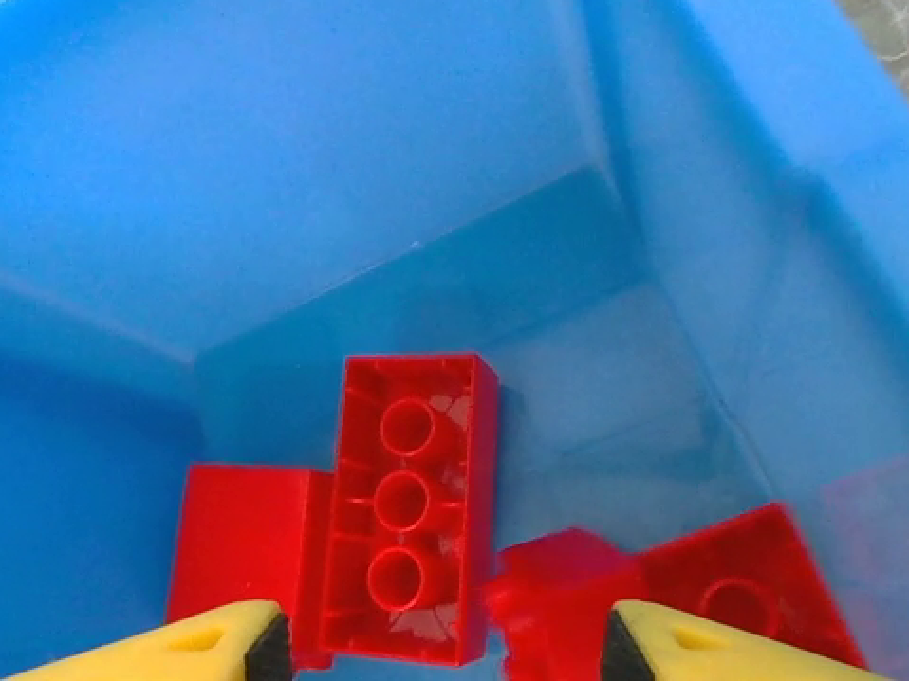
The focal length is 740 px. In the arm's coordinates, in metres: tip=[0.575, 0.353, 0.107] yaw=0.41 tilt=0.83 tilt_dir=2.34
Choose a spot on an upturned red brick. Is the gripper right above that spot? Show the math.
Upturned red brick: at (403, 513)
Where the gripper would land: (530, 622)
Error right in the image: about -0.030 m
Error up in the image: about 0.022 m
Image right, in the arm's axes = (cos(yaw), sin(yaw)) = (cos(0.41), sin(0.41)) = (0.917, 0.399)
Image up, in the arm's axes = (-sin(yaw), cos(yaw)) = (-0.399, 0.917)
Move = error right * image right + error up * image up = -0.030 * (0.917, 0.399) + 0.022 * (-0.399, 0.917) = (-0.036, 0.008) m
New position = tip + move = (0.575, 0.353) + (-0.036, 0.008) = (0.539, 0.361) m
Length of the move = sqrt((-0.036)^2 + 0.008^2) = 0.037 m
Lined up (within 0.02 m)? 0.037 >= 0.02, so no
